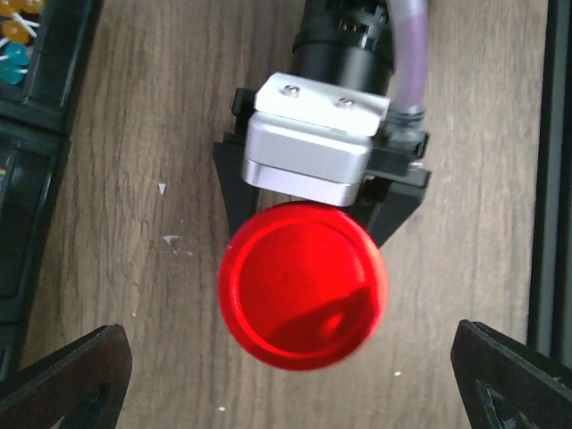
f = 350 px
Verify: width of the red lid > 9.8 centimetres? Return a boolean.
false

